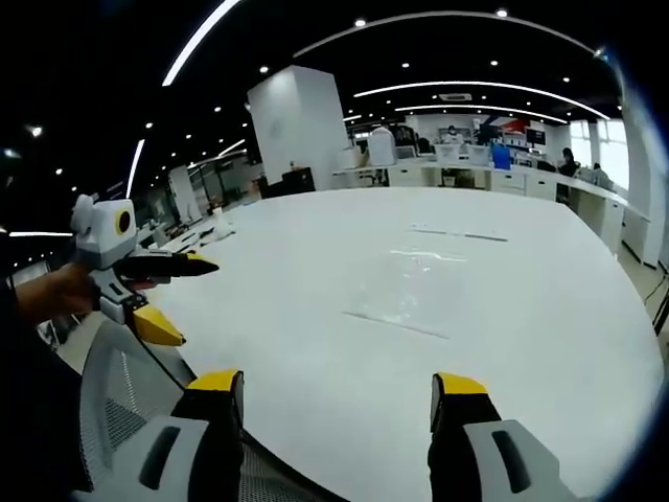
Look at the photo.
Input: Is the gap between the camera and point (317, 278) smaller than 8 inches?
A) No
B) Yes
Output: A)
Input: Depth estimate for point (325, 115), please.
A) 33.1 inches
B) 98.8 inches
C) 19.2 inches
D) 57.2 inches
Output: B)
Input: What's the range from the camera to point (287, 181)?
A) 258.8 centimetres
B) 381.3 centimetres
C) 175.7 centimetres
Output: A)
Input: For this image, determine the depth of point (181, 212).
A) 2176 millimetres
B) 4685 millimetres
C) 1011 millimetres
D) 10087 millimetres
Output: B)
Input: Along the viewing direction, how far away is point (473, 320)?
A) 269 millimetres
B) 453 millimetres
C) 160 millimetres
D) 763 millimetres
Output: A)
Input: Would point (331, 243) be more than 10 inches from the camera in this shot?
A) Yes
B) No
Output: A)
